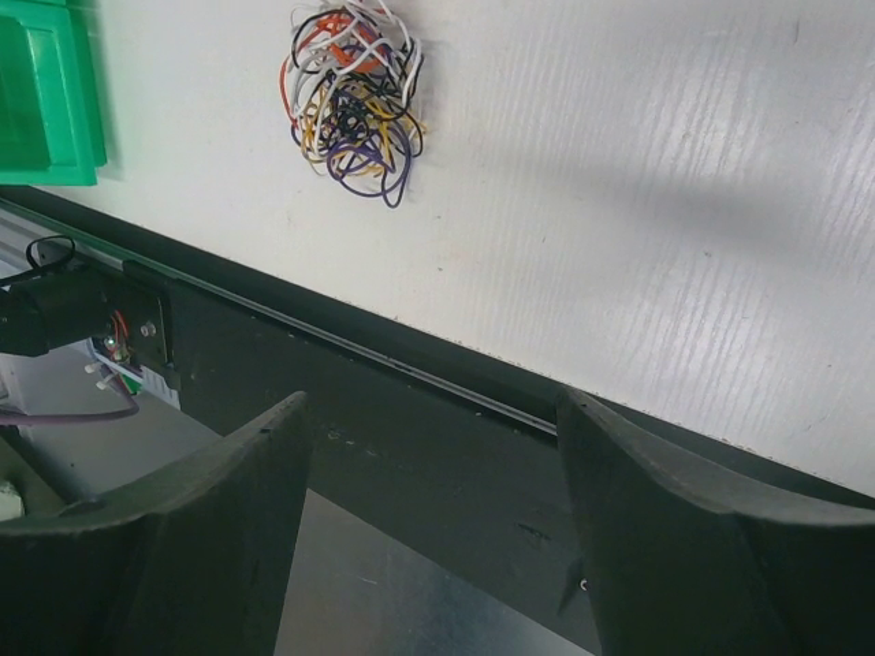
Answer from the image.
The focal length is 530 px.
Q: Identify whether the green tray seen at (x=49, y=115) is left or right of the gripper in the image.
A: Left.
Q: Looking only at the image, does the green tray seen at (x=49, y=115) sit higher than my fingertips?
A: Yes.
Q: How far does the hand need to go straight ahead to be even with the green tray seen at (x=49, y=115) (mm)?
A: 282 mm.
